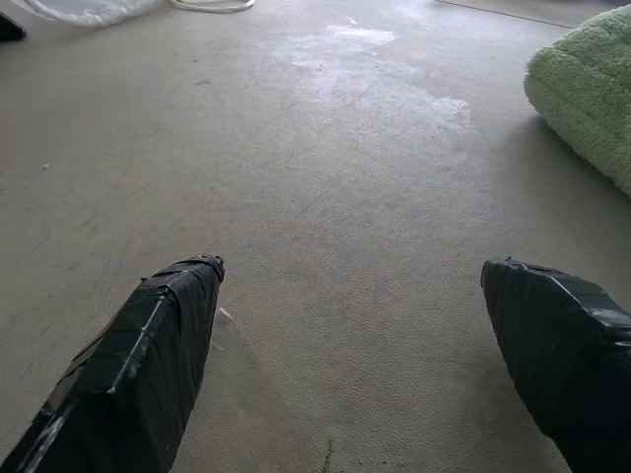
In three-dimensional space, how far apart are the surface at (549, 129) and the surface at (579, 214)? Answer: In the real scene, the surface at (549, 129) and the surface at (579, 214) are separated by 5.7 cm, point to point.
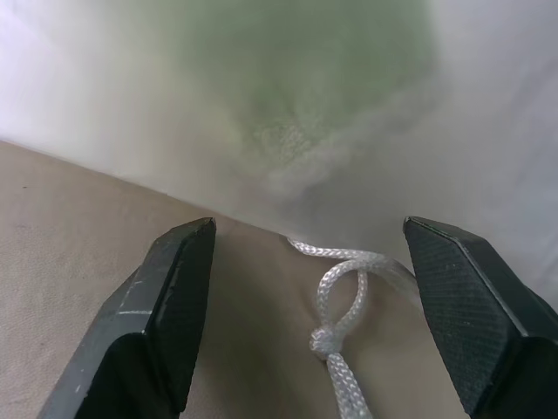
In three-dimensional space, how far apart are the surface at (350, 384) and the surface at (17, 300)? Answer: In the real scene, the surface at (350, 384) and the surface at (17, 300) are separated by 8.8 cm, point to point.
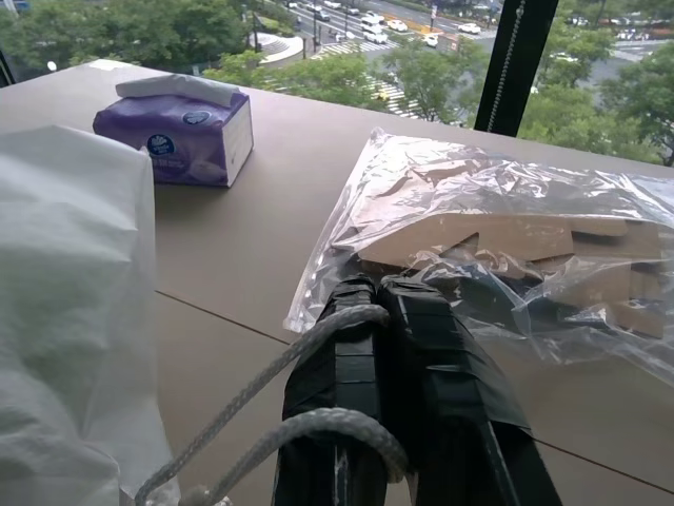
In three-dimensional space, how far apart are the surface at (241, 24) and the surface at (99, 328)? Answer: In the real scene, the surface at (241, 24) and the surface at (99, 328) are separated by 108.0 cm, point to point.
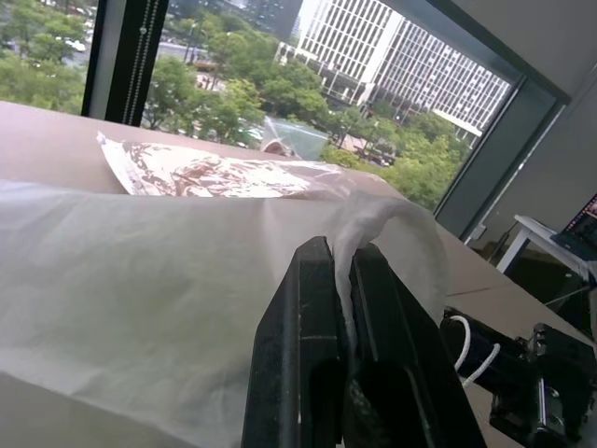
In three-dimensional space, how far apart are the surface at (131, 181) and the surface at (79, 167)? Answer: In the real scene, the surface at (131, 181) and the surface at (79, 167) are separated by 4.9 cm, point to point.
